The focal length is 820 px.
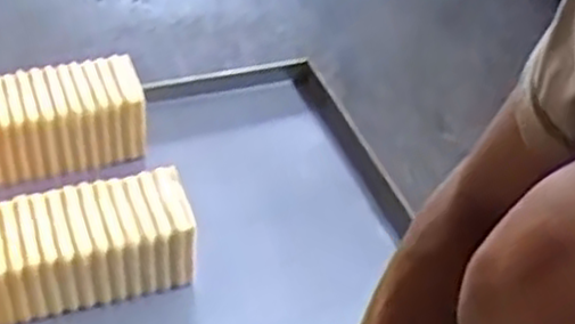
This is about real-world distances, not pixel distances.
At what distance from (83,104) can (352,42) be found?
35.5 centimetres

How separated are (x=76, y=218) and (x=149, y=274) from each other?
8.3cm

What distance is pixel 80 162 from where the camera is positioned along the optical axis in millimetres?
851

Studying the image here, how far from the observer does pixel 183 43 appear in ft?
3.36

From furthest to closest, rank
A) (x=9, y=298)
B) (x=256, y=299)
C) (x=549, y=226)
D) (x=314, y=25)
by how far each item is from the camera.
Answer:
(x=314, y=25)
(x=256, y=299)
(x=9, y=298)
(x=549, y=226)

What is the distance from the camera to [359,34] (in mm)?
1086

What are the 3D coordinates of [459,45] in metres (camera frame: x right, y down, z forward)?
(0.233, -0.158, 1.128)

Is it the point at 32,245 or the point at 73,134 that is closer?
the point at 32,245

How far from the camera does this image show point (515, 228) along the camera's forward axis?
33.0cm

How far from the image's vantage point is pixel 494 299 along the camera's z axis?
318mm

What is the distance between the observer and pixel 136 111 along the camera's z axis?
841mm

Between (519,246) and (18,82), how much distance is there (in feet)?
2.12

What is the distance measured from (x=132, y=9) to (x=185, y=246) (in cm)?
48.0

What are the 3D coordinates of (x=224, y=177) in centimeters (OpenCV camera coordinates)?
(-6.7, 1.6, 87.5)

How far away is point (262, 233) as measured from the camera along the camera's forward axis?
2.744ft

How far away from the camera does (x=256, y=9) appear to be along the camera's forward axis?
110.3cm

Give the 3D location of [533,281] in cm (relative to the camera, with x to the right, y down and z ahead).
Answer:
(8.9, 4.3, 30.4)

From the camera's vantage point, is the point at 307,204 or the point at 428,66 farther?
the point at 428,66

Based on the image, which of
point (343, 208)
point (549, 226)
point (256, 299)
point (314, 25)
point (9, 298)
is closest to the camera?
point (549, 226)

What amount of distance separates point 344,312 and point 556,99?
45.0cm

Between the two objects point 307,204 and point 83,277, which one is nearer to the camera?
point 83,277

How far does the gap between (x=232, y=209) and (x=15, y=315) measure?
0.25 m

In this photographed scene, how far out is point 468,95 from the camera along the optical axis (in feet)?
3.33
